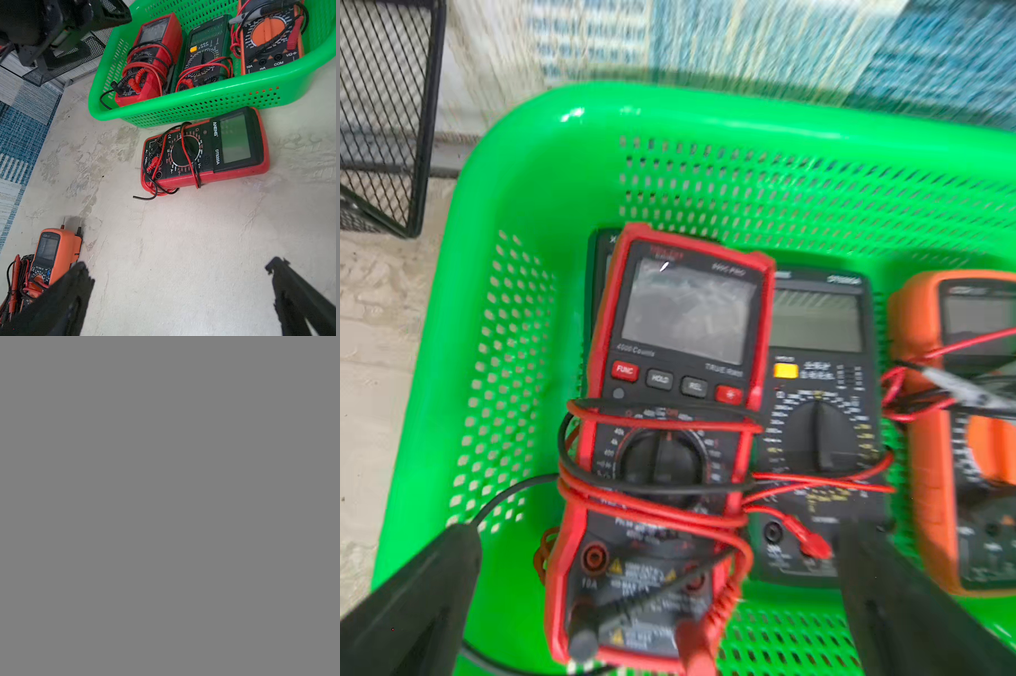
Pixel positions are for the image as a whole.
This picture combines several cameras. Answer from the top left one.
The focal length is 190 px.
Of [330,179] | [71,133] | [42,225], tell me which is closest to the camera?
[330,179]

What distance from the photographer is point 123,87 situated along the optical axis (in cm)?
33.0

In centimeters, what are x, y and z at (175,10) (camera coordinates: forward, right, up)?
(37.8, 1.6, 29.5)

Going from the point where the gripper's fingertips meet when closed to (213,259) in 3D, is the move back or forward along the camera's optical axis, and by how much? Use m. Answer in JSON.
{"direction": "forward", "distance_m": 0.145}

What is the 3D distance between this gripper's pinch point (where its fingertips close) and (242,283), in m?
0.162

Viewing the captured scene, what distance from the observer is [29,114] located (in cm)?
68.0

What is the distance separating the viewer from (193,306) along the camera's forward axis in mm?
236

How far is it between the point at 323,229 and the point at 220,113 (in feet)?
0.610

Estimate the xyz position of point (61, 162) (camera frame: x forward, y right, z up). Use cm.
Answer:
(53.9, -28.9, 1.6)

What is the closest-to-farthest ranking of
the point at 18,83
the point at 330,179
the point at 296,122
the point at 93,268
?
the point at 330,179 < the point at 296,122 < the point at 93,268 < the point at 18,83

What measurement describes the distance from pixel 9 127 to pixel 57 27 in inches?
23.16

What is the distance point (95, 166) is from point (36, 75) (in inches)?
13.04

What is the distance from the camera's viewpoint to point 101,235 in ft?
1.194

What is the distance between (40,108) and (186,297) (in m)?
0.754

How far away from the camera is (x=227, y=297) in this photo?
21.8 cm

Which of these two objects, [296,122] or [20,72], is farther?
[20,72]

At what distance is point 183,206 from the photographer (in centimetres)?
28.9

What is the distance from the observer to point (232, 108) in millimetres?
263

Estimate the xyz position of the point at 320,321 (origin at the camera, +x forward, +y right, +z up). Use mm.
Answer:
(60, 51, -47)

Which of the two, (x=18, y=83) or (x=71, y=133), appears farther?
(x=18, y=83)

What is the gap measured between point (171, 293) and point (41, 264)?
0.255m

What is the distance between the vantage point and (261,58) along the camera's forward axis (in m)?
0.254

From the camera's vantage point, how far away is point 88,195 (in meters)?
0.427

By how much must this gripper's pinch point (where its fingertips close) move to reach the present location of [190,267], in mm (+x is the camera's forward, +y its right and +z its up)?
(159, 24, -74)

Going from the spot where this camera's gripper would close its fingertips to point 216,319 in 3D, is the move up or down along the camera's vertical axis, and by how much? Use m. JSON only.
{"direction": "down", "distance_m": 0.114}

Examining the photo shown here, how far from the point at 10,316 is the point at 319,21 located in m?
0.630

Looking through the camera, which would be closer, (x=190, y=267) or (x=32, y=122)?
(x=190, y=267)
